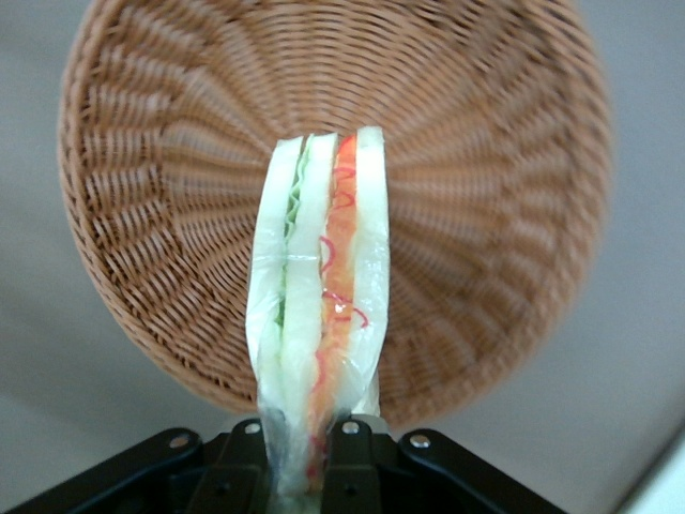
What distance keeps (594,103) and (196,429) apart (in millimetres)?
346

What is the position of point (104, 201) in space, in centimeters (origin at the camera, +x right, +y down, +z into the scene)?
(-14.5, -3.7, 24.8)

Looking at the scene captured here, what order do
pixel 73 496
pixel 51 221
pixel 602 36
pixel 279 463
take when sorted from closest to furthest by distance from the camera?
1. pixel 73 496
2. pixel 279 463
3. pixel 602 36
4. pixel 51 221

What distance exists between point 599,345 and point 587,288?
4.2 centimetres

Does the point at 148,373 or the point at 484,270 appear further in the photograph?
the point at 148,373

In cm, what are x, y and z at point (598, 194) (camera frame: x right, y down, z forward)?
(12.1, -3.2, 19.6)

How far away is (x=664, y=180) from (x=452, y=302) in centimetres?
14.3

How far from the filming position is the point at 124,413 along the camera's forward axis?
0.340m

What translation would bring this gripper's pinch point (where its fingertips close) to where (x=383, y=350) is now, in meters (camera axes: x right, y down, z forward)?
(0.037, 0.006, 0.111)

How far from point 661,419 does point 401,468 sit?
0.272m

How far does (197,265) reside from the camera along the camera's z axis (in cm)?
28.6

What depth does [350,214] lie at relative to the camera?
150 millimetres

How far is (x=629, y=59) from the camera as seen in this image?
9.11 inches

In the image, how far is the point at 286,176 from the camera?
0.161 metres

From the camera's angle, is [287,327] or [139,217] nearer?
[287,327]

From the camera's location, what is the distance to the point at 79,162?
0.766ft

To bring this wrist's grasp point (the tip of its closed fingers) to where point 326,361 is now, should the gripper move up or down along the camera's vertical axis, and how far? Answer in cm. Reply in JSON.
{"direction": "up", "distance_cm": 2.2}

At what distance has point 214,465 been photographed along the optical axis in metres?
0.096

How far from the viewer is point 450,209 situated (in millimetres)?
250

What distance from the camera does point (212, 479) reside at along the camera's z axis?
3.53 inches

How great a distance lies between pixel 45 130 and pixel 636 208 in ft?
1.282

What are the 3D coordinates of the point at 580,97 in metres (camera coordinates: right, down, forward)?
(0.106, -0.074, 0.186)

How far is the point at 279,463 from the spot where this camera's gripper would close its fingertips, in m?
0.047

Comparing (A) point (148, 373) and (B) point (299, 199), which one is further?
(A) point (148, 373)

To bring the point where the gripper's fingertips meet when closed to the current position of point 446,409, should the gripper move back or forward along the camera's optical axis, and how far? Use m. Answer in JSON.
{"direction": "forward", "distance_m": 0.073}

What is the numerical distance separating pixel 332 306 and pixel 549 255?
5.41 inches

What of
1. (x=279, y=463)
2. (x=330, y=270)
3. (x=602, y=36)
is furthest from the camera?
(x=602, y=36)
